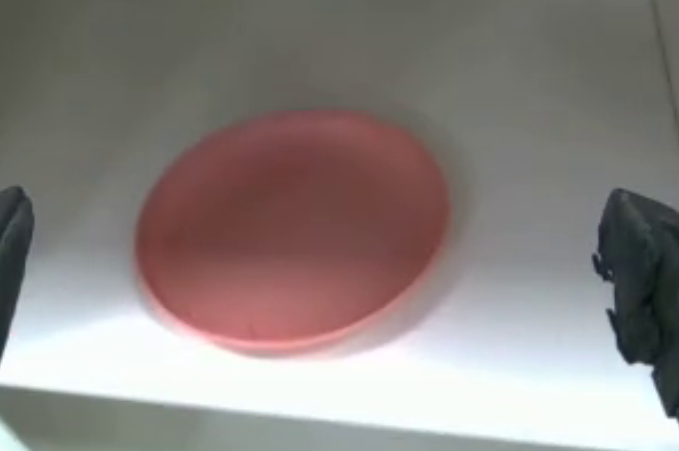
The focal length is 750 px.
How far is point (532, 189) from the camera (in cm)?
39.4
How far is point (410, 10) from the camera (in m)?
0.511
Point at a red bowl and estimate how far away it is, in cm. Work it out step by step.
Pixel: (291, 226)
Endpoints: (142, 274), (445, 187)
Apparent span = √((445 − 142)² + (274 − 187)²) = 315 px
Actual span ≈ 16.6 cm
Distance = focal length × actual span / apparent span = 750 × 16.6 / 315 = 39.5 cm
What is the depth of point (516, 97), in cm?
43.9
